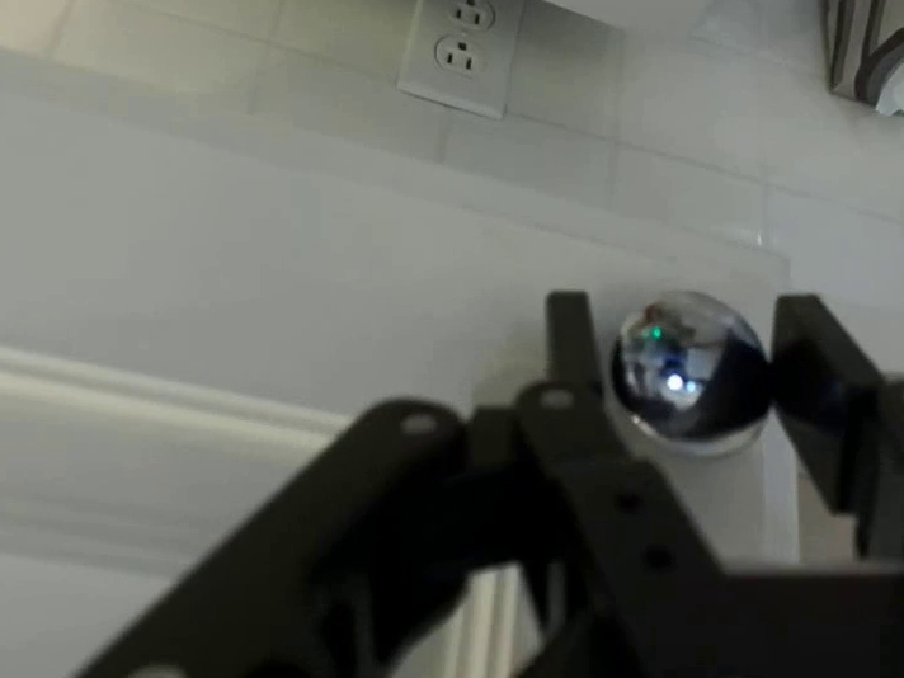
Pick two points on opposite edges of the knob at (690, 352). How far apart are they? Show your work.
Physical size ≈ 2.9 cm
Edges: (690, 292), (690, 447)
Size in the image = 447 - 292 = 155 px
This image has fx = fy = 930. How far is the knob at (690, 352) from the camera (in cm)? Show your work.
Depth = focal length * physical size / size in the image = 930 * 2.9 / 155 = 17.4 cm
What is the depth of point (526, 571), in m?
0.12
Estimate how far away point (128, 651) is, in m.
0.08
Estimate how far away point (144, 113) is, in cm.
18.1
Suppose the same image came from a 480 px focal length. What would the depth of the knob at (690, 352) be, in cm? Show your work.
Depth = focal length * physical size / size in the image = 480 * 2.9 / 155 = 9.0 cm
